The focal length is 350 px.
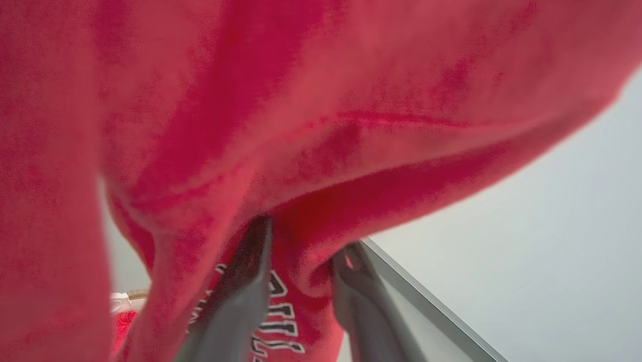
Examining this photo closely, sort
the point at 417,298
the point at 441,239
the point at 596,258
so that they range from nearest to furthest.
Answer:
the point at 596,258 < the point at 441,239 < the point at 417,298

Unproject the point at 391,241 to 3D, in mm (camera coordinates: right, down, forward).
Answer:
(147, 128, 730)

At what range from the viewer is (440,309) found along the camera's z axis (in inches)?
28.08

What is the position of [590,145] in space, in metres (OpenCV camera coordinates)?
(0.362, -0.047, 0.492)

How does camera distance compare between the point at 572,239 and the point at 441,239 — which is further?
the point at 441,239

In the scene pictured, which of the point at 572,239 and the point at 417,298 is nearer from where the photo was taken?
the point at 572,239

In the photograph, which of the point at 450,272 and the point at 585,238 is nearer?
the point at 585,238

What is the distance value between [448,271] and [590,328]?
0.735 ft

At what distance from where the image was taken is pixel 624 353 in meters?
0.542

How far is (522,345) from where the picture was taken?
2.088 ft

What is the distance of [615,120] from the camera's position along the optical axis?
18.47 inches

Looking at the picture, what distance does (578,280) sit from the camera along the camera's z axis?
0.551 meters

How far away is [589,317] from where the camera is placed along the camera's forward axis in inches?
21.91

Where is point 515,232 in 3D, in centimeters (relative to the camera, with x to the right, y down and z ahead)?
(31.4, 8.3, 58.1)

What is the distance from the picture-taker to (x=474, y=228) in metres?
0.621

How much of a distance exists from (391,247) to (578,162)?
0.350m

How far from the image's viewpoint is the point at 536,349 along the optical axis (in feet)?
2.041

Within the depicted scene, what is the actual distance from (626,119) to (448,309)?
0.431 m

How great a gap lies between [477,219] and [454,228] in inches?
1.69

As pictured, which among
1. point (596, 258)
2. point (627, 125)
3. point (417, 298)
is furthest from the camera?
point (417, 298)

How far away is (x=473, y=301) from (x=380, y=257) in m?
0.194

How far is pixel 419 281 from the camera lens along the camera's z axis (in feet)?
2.369

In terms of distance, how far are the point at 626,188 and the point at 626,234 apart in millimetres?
68
